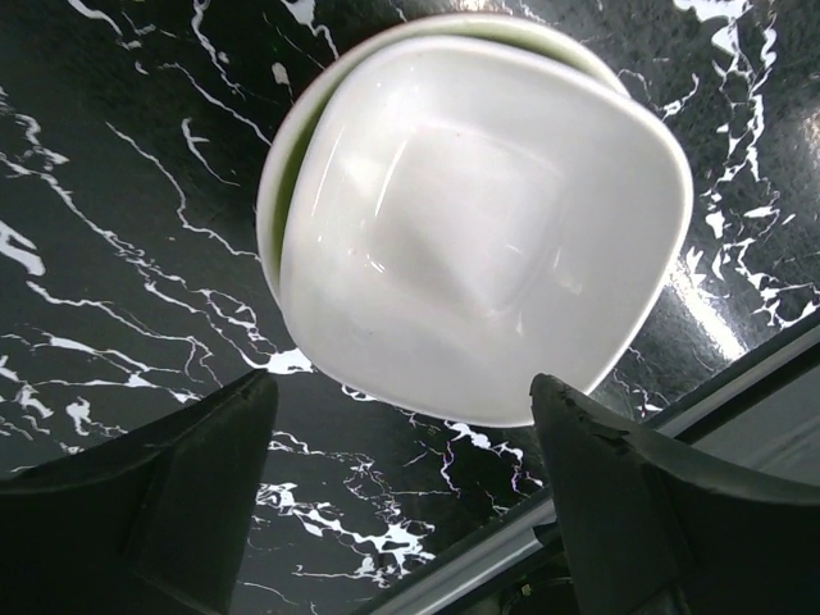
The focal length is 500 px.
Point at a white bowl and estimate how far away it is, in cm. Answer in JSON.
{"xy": [491, 208], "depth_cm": 17.3}
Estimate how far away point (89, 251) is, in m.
0.192
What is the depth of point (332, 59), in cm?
16.8
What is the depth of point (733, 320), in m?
0.253
